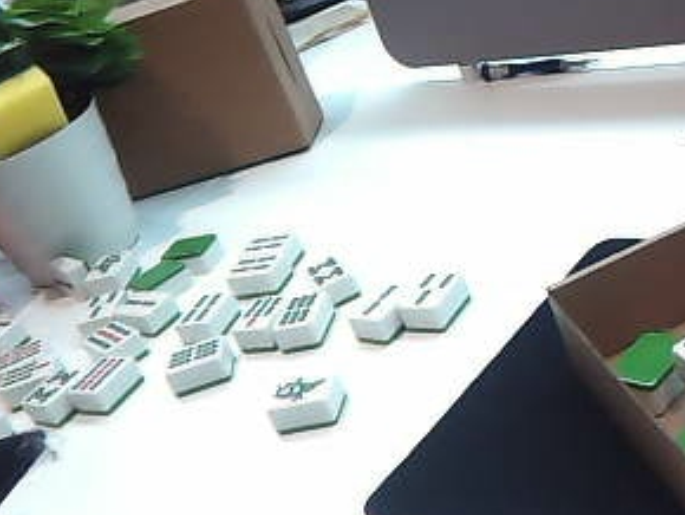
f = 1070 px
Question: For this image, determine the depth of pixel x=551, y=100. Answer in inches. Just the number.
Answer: 40.2

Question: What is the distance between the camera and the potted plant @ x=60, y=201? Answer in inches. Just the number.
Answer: 40.4

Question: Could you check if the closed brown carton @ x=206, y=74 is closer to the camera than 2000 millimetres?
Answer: Yes.

